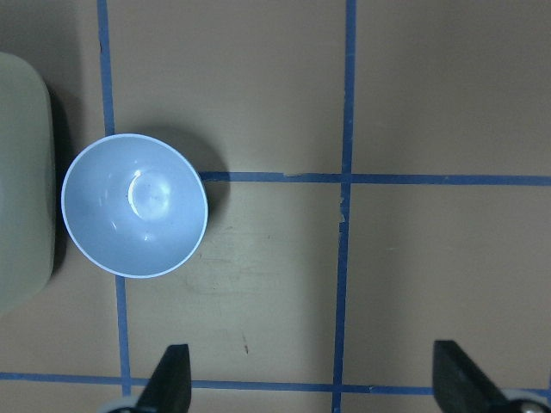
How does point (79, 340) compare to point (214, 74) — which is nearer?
point (214, 74)

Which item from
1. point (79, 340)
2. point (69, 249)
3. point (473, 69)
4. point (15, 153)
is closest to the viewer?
point (15, 153)

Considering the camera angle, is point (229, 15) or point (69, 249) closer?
point (229, 15)

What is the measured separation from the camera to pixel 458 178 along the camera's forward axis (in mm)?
414

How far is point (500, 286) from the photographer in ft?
1.471

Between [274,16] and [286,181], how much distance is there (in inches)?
6.26

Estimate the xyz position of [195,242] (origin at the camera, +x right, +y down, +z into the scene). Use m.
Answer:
(-0.087, 0.037, 0.399)

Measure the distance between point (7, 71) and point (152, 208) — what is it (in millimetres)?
176

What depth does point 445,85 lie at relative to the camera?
0.390 metres

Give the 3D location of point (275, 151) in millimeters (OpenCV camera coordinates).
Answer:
(-8, -56, 412)

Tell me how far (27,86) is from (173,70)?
13.1 cm

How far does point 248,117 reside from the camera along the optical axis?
0.404 m

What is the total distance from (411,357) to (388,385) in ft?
0.149

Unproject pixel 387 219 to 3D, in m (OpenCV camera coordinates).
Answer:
(0.112, 0.015, 0.428)

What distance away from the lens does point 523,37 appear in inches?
14.81

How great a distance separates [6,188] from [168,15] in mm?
213

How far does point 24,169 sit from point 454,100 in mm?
409

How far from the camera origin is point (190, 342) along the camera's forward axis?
47.3 cm

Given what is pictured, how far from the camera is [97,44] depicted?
38.9 cm

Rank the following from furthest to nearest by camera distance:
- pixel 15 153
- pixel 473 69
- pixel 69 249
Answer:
pixel 69 249
pixel 473 69
pixel 15 153

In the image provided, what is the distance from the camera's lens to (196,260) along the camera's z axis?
0.448 metres

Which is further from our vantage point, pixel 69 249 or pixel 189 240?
pixel 69 249

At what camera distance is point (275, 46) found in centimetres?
38.5
